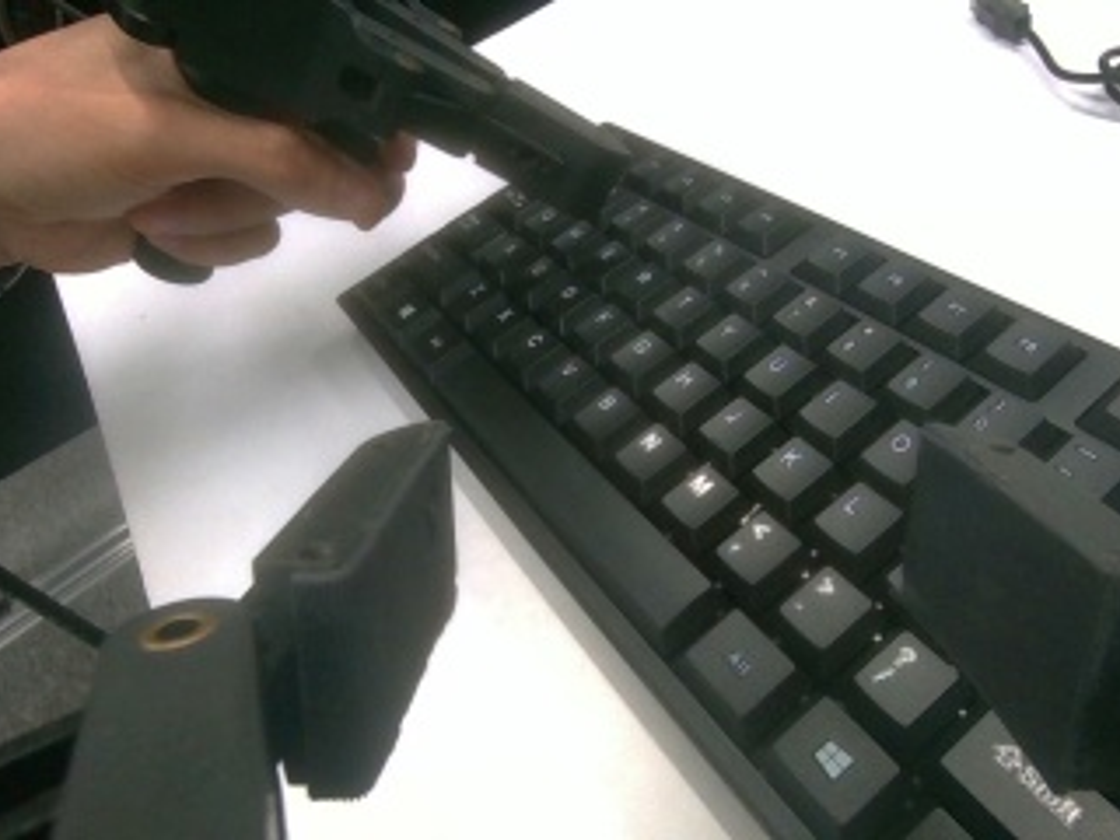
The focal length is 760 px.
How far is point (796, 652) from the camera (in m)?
0.147
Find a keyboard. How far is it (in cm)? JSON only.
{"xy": [687, 358], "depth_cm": 20.9}
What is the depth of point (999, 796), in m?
0.120
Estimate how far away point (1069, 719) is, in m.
0.069
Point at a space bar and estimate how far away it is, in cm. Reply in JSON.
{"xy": [659, 593], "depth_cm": 16.0}
